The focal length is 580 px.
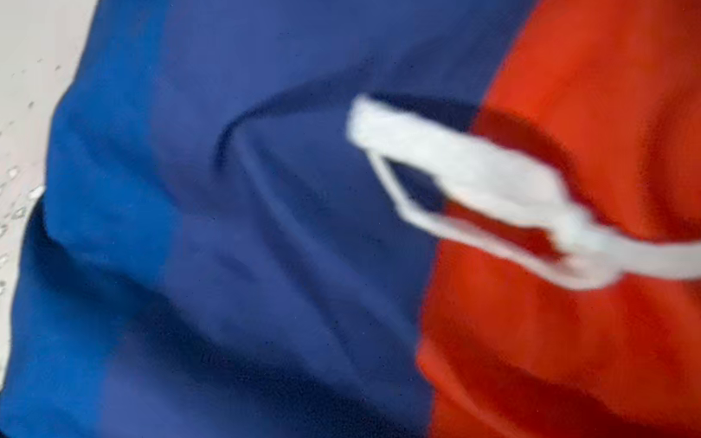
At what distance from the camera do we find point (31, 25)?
21.0cm

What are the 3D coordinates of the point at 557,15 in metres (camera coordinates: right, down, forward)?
(0.037, -0.036, 0.128)

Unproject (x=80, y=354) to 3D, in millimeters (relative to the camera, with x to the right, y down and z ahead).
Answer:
(-69, 32, 135)

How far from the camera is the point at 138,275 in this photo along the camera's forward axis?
0.471ft

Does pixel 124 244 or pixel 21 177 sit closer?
pixel 124 244

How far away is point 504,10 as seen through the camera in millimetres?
128

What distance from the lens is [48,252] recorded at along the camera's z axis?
0.15 m

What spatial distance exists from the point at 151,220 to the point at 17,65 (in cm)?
11.6

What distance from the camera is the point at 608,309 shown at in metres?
0.13

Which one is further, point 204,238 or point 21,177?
point 21,177

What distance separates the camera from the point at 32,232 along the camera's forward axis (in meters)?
0.16

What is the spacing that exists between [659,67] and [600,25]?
0.041ft

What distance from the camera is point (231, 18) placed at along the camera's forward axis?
0.409ft

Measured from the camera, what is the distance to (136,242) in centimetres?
14.3

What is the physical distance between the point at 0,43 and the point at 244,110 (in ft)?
0.48
